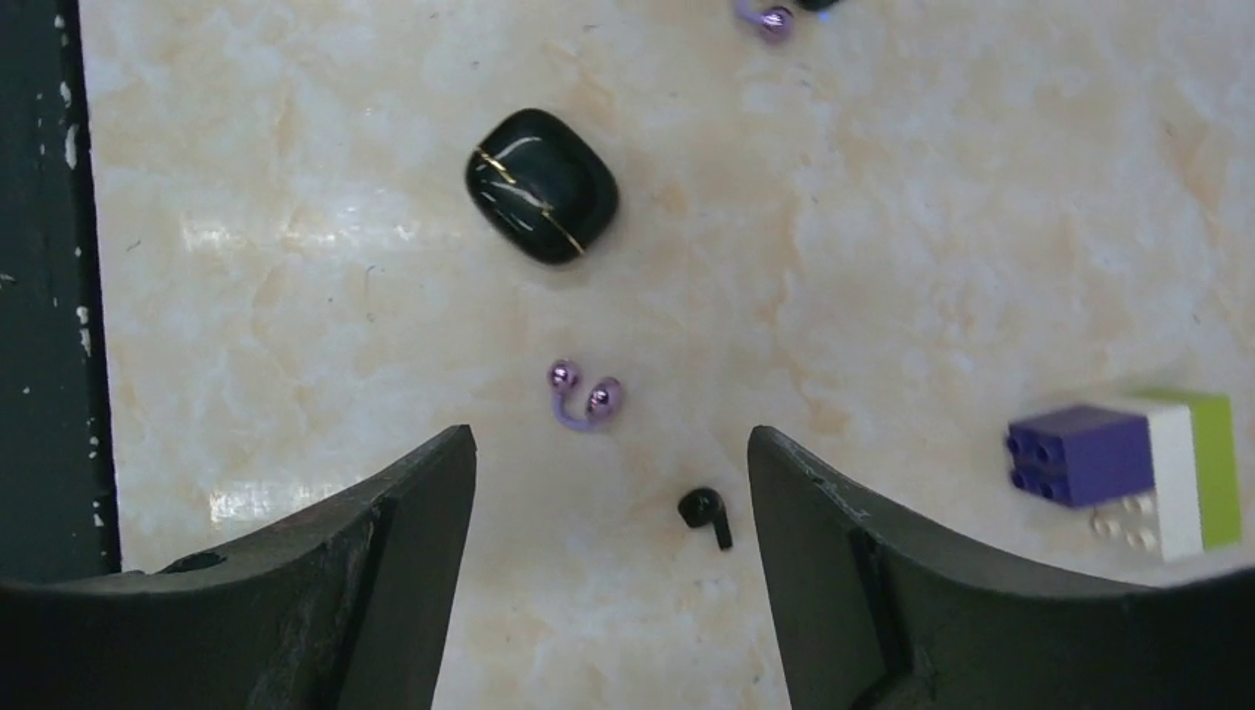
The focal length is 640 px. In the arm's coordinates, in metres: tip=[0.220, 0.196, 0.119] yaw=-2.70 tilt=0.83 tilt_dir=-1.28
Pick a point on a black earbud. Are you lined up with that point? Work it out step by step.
Black earbud: pixel (703, 511)
Where the gripper would land if lowered straight down: (570, 396)
Offset right in the image ≈ 0.053 m
Offset up in the image ≈ -0.046 m
Image right, in the arm's axes = (cos(yaw), sin(yaw)) = (cos(-2.70), sin(-2.70)) = (-0.904, -0.427)
Image up, in the arm's axes = (-sin(yaw), cos(yaw)) = (0.427, -0.904)
Move = offset right * image right + offset up * image up = 0.053 * (-0.904, -0.427) + (-0.046) * (0.427, -0.904) = (-0.068, 0.019) m
Target = tip + move = (0.220, 0.196) + (-0.068, 0.019) = (0.152, 0.215) m
Length of the move = sqrt((-0.068)^2 + 0.019^2) = 0.071 m
Lined up (within 0.02 m)? 0.071 >= 0.02, so no
